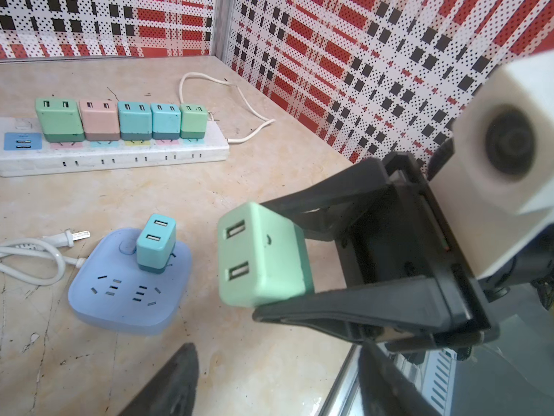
Q1. Are my finger tips less than 20 centimetres off from the long white power strip? (Y/N)
A1. N

Q2. Give the two-axis move, ignoring depth, that centers the gripper on the mint green plug at <262, 250>. Round it. Write numbers in words.
A2. left one centimetre, up three centimetres

Q3. How far to go forward till I'm level with the mint green plug at <262, 250>? Round it. Write numbers in words.
A3. two centimetres

